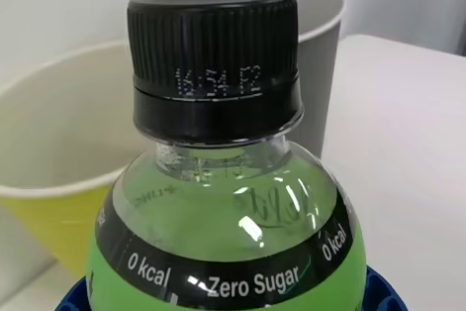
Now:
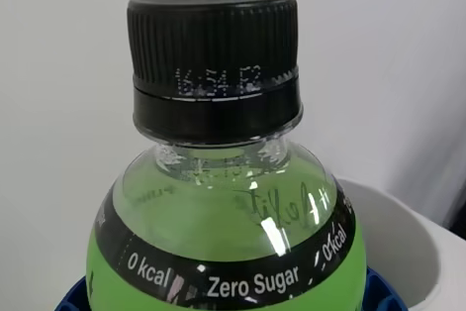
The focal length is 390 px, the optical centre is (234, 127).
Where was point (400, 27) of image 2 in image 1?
out of view
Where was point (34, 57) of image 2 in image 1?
out of view
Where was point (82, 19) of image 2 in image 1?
out of view
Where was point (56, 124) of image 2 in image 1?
out of view
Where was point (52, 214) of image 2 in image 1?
out of view
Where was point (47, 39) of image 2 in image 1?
out of view
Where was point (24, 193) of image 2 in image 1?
out of view
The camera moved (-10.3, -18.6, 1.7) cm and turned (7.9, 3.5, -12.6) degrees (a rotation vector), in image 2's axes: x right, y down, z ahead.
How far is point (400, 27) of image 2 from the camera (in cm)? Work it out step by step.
Match in image 1: out of view, so can't triangulate
Depth ≈ 51.8 cm
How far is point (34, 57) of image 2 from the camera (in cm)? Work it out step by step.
Match in image 1: out of view, so can't triangulate
Depth ≈ 22.7 cm
